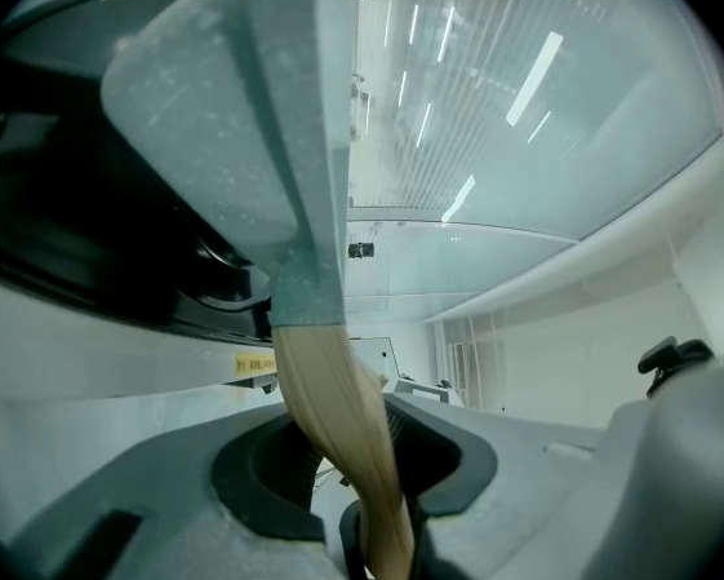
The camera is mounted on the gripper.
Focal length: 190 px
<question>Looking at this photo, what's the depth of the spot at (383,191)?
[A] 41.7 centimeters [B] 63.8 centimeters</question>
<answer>[B] 63.8 centimeters</answer>
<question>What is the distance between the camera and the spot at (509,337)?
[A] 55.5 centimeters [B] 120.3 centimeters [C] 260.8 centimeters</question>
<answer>[C] 260.8 centimeters</answer>
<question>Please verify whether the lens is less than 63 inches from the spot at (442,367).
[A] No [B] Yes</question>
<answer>[A] No</answer>
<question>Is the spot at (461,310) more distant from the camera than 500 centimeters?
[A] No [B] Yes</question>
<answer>[A] No</answer>
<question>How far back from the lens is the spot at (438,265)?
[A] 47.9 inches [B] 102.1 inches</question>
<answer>[A] 47.9 inches</answer>
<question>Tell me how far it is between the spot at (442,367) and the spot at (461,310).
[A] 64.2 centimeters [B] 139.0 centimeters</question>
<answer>[B] 139.0 centimeters</answer>
